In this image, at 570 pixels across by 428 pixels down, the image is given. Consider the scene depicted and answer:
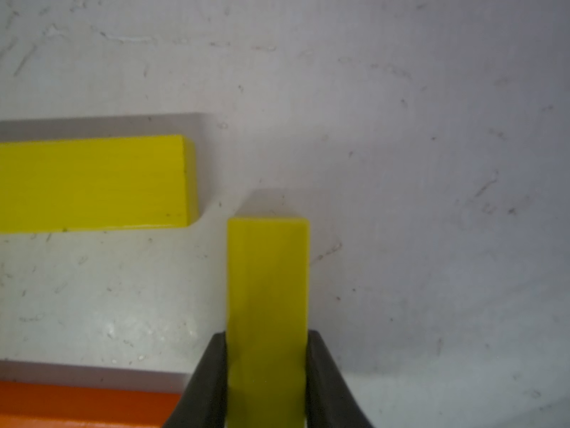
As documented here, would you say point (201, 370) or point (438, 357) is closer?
point (201, 370)

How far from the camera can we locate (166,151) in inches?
2.96

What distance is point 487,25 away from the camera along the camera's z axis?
97mm

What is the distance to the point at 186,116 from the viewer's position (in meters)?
0.088

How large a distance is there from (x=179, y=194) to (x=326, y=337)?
81 mm

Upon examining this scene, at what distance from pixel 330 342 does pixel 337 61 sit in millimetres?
105

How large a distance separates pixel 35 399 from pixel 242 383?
86mm

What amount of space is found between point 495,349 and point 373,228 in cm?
7.2

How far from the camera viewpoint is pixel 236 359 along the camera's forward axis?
81 millimetres

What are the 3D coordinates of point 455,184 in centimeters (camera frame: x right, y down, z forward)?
(6.7, -1.1, 10.1)

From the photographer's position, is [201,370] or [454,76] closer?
[201,370]

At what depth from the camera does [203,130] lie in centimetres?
8.9

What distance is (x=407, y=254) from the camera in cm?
10.3

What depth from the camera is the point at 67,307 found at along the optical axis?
91 millimetres

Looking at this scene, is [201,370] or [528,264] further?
[528,264]

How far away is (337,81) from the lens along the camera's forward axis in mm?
93

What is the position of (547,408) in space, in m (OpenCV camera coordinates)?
(0.112, 0.078, 0.115)
